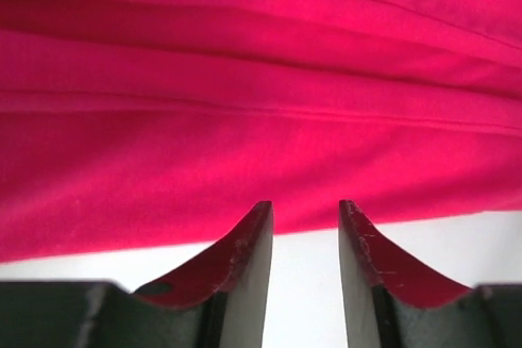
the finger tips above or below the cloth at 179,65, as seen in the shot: below
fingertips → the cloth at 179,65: 0.067 m
